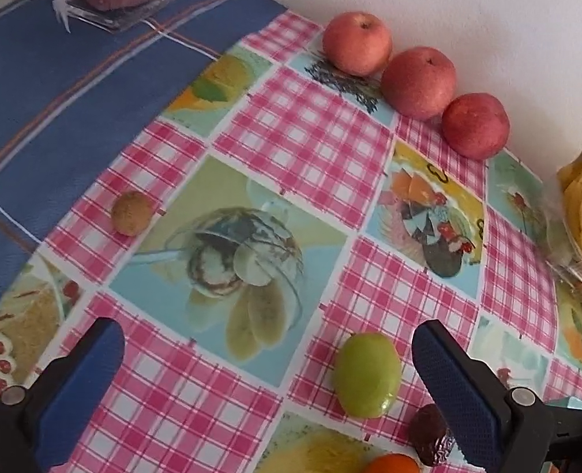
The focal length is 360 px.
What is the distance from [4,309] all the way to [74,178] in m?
0.097

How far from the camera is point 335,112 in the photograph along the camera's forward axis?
293 millimetres

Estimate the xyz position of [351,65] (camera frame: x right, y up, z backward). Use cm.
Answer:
(6.3, 16.9, -32.0)

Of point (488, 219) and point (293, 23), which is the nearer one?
point (488, 219)

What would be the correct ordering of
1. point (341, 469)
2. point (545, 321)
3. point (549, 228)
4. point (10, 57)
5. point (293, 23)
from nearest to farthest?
point (341, 469) → point (10, 57) → point (545, 321) → point (549, 228) → point (293, 23)

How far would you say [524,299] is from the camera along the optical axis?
27.8 centimetres

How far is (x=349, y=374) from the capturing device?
7.01 inches

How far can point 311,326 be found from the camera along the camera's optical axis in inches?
8.34

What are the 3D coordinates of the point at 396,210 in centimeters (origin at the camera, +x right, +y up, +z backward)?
(8.3, 1.9, -26.7)

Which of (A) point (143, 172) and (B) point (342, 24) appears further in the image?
(B) point (342, 24)

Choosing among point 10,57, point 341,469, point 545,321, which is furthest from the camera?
point 545,321

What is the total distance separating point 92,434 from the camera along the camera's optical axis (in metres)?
0.143

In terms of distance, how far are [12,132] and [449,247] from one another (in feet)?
1.162

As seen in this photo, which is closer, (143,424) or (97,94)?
(143,424)

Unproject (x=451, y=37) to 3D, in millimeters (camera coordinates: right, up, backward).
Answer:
(189, 223, -329)

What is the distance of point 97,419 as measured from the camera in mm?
148

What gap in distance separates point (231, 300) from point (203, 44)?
24.1 centimetres

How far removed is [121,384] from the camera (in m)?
0.161

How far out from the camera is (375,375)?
0.175 m

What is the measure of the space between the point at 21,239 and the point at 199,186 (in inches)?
4.85

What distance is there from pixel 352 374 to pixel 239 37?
315 mm

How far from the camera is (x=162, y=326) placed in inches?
7.20

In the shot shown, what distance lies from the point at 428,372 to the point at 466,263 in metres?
0.202
